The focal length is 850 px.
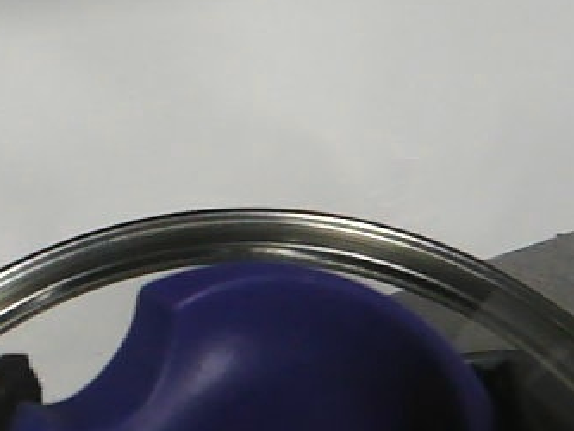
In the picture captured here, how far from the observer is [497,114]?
0.517m

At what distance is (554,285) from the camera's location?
1.869ft

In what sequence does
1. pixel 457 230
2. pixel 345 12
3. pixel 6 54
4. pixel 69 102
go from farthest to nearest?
pixel 457 230
pixel 345 12
pixel 69 102
pixel 6 54

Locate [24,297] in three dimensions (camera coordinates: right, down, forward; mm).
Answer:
(-50, 16, 161)

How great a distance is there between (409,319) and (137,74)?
0.310 metres

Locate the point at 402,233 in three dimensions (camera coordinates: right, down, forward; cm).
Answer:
(2.4, 0.4, 17.5)

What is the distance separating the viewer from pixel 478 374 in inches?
4.63

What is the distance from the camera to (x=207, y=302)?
10.7 cm

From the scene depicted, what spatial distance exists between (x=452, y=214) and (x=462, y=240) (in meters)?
0.028

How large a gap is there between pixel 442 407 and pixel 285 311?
22mm

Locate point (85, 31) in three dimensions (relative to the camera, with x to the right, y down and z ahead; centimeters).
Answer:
(-9.0, -8.2, 37.3)

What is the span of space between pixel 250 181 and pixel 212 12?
10.3 cm

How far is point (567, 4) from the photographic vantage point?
0.493 meters

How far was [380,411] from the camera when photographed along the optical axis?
0.355 feet

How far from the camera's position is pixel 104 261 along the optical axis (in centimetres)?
16.7

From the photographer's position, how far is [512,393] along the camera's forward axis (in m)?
0.108

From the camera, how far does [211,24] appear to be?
0.399 metres

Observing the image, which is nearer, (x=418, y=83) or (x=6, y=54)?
(x=6, y=54)

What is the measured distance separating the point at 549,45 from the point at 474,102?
0.055 metres

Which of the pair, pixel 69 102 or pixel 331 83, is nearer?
pixel 69 102

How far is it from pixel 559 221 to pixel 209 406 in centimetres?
53.6

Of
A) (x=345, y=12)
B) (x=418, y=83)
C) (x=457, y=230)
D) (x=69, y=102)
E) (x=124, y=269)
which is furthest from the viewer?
(x=457, y=230)

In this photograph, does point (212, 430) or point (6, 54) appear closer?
point (212, 430)
